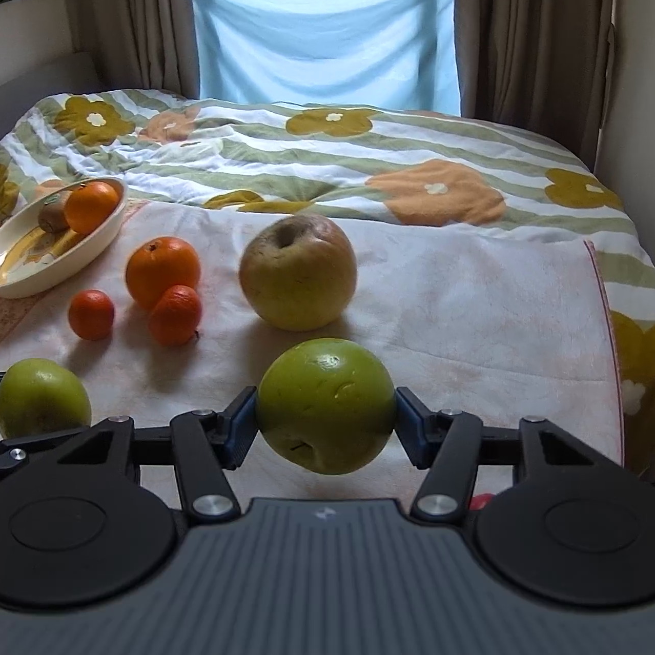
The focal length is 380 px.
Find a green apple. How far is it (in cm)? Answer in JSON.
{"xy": [325, 399], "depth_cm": 11.4}
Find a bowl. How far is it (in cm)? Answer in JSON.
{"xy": [21, 260], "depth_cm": 32.5}
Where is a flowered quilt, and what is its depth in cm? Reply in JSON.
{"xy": [405, 167], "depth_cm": 82.0}
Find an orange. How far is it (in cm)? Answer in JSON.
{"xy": [163, 262], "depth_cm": 24.4}
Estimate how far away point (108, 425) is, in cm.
8.5
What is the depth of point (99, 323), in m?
0.234
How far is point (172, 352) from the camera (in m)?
0.235
